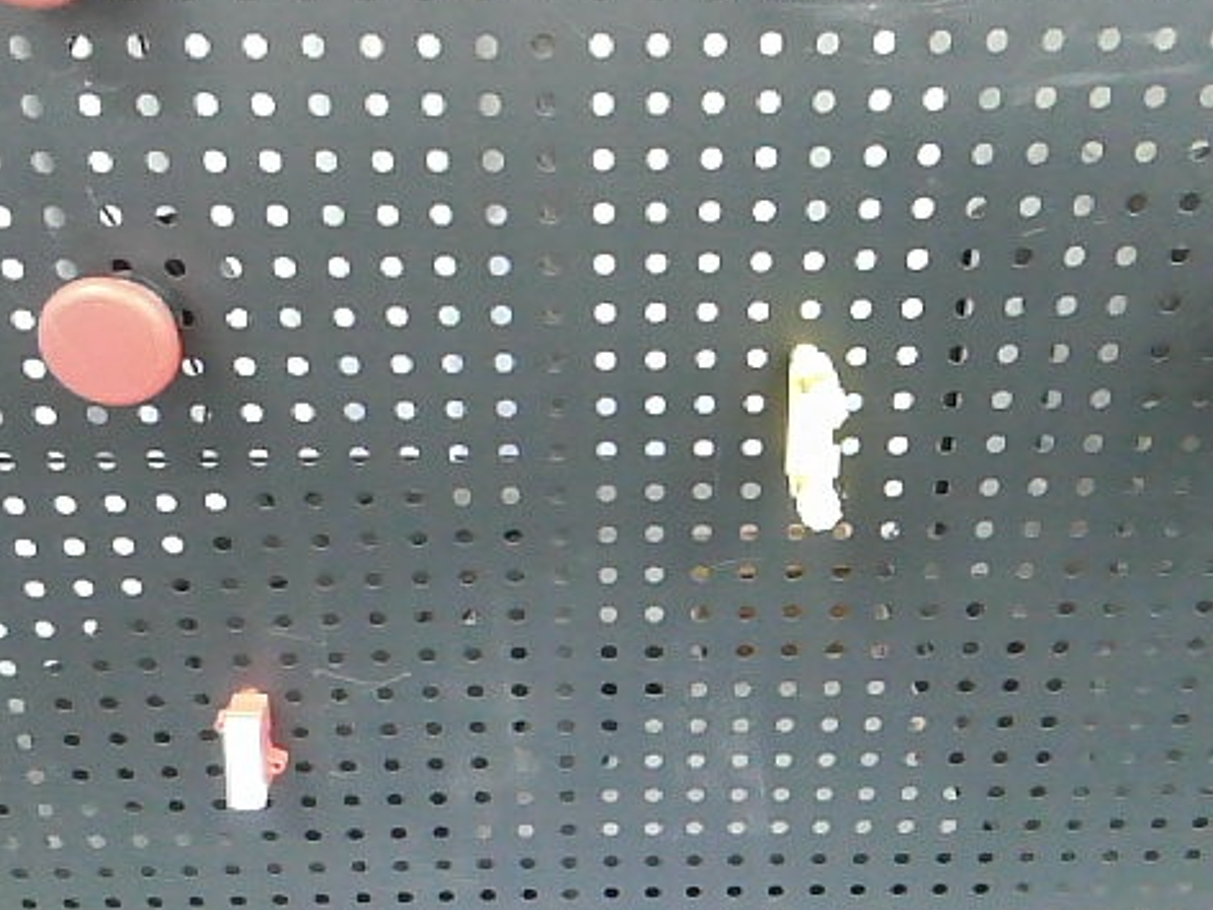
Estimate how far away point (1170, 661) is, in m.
0.449
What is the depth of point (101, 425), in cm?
40.0
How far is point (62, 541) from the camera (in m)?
0.416
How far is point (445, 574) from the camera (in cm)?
42.7
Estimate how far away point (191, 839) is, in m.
0.475
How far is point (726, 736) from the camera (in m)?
0.457
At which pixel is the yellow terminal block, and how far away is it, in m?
(813, 456), 0.367 m
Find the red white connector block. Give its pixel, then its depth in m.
(253, 757), 0.437 m
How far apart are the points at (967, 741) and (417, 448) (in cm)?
22.5
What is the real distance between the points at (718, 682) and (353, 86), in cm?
23.2
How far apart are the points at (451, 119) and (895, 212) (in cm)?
13.2
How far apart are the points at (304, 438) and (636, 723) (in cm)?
15.5
